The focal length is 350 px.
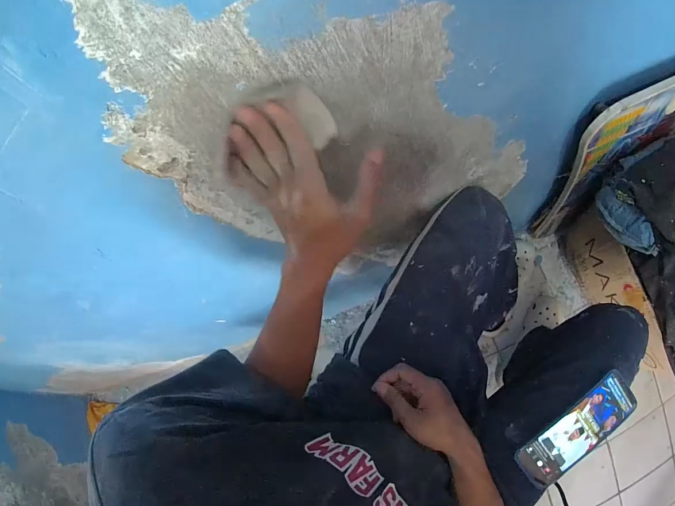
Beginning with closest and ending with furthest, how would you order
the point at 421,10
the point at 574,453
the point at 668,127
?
the point at 421,10
the point at 574,453
the point at 668,127

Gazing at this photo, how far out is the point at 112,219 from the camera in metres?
0.29

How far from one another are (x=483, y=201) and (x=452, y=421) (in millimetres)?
286

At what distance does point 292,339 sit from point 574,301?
0.79 m

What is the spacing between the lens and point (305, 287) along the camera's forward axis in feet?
1.16

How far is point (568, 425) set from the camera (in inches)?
12.43

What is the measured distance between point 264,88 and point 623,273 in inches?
26.28

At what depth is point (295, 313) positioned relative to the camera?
1.205 ft

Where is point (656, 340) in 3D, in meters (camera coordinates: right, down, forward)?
(0.611, 0.190, 0.457)

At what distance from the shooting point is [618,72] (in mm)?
296

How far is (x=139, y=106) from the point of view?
0.657ft

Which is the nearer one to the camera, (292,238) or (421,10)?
(421,10)

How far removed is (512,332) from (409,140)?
2.344ft

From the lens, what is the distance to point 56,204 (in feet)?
0.78

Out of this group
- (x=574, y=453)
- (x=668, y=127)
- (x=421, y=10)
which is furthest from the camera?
(x=668, y=127)

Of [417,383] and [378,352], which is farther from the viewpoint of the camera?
[378,352]

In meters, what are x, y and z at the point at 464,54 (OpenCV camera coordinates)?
(0.107, -0.165, 0.248)

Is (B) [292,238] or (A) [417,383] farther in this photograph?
(A) [417,383]

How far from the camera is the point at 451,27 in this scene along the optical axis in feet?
0.71

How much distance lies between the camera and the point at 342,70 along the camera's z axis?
0.773 feet

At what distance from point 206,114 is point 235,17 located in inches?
3.25

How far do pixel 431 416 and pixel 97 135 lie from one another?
0.42 metres

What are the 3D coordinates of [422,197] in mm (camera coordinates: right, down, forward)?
(119, -77, 479)
